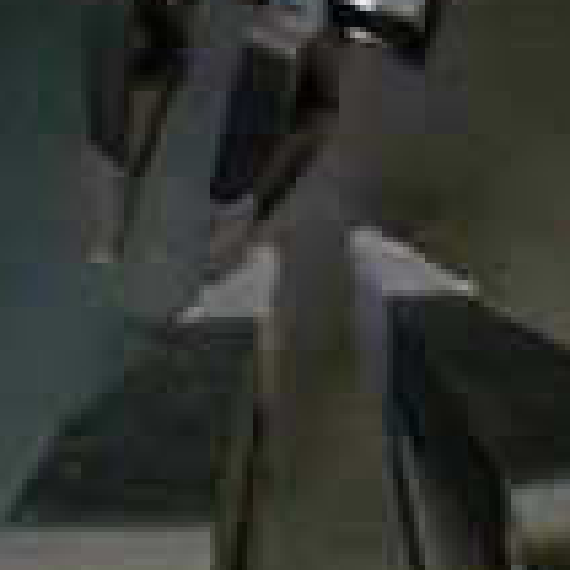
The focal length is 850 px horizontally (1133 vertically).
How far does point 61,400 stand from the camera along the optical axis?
1.265 feet

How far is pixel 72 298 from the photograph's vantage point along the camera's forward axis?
41.5 centimetres

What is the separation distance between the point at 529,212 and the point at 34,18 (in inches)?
12.39

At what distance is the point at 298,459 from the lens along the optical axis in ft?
1.222

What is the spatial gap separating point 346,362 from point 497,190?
119mm

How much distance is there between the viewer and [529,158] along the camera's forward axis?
0.463 meters

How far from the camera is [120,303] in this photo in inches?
16.25

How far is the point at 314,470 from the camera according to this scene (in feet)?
1.215

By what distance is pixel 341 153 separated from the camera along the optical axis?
46.7cm

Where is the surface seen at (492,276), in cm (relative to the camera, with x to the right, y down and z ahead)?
(10.3, -0.4, 42.3)

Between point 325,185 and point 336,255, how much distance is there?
38 millimetres

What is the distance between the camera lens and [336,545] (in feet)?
1.160

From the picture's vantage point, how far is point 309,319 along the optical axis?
0.410 metres

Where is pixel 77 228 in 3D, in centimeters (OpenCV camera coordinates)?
(-10.7, -2.2, 43.7)

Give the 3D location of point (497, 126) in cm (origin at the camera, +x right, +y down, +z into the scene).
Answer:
(12.2, -6.8, 47.7)
